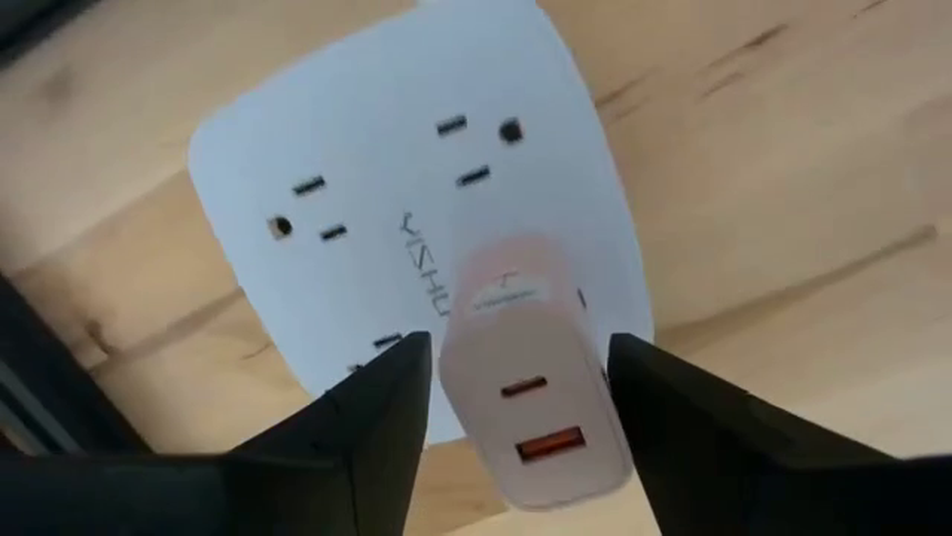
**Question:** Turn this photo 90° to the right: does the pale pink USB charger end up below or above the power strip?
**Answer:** Below.

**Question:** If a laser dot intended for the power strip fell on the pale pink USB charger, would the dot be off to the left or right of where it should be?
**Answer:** Right.

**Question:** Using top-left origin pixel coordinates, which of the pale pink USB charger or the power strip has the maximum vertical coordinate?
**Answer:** The pale pink USB charger.

